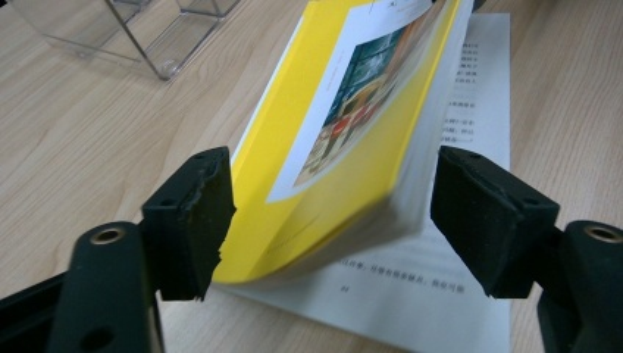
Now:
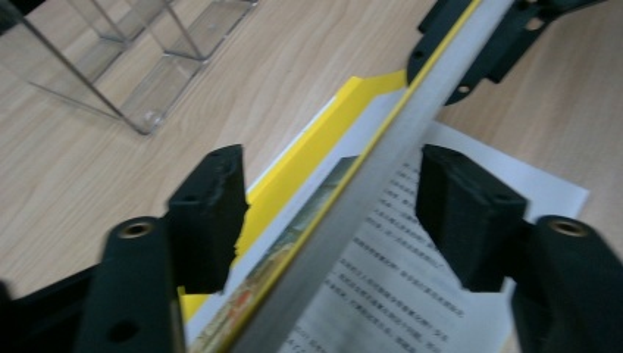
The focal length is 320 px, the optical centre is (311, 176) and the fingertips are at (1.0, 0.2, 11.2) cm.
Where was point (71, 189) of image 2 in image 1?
[86, 131]
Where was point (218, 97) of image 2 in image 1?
[235, 49]
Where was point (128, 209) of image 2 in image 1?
[146, 146]
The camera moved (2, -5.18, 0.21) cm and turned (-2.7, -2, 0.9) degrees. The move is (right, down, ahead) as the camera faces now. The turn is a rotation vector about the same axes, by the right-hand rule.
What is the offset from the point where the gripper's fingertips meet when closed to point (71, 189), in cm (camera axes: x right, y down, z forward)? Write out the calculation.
Same point in image 1: (86, 131)
Lens distortion: small
Corrected for the turn = (86, 131) rotated by (2.7, 2, -0.9) degrees = (100, 120)
Shift in y = 120 - 189 = -69 px
Pixels from centre = 120 - 176 = -56 px
Depth = (focal length · move down - pixels from centre · move ahead) / shift = (320 · (-5.18) - (-56) · 0.21) / (-69) = (-1657.6 - (-11.76)) / (-69) = -1645.84 / (-69) = 23.9 cm
Right of the camera ≈ -18.2 cm
Down from the camera ≈ 0.9 cm
From the fingertips = (right, down, depth) - fingertips = (-18.2, 0.9, 23.9) - (1.0, 0.2, 11.2) = (-19.2, 0.7, 12.7) cm
Between the fingers? no
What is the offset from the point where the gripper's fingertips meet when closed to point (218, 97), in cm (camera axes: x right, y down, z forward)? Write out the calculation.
Same point in image 1: (235, 49)
Lens distortion: small
Corrected for the turn = (235, 49) rotated by (2.7, 2, -0.9) degrees = (243, 33)
Shift in y = 33 - 97 = -64 px
Pixels from centre = 33 - 176 = -143 px
Depth = (focal length · move down - pixels from centre · move ahead) / shift = (320 · (-5.18) - (-143) · 0.21) / (-64) = (-1657.6 - (-30.03)) / (-64) = -1627.57 / (-64) = 25.4 cm
Right of the camera = (x - centre x) · depth / focal length = (218 - 311) · 25.4 / 320 = -7.4 cm
Down from the camera = (y - centre y) · depth / focal length = (97 - 176) · 25.4 / 320 = -6.3 cm
From the fingertips = (right, down, depth) - fingertips = (-7.4, -6.3, 25.4) - (1.0, 0.2, 11.2) = (-8.4, -6.5, 14.2) cm
Between the fingers? no
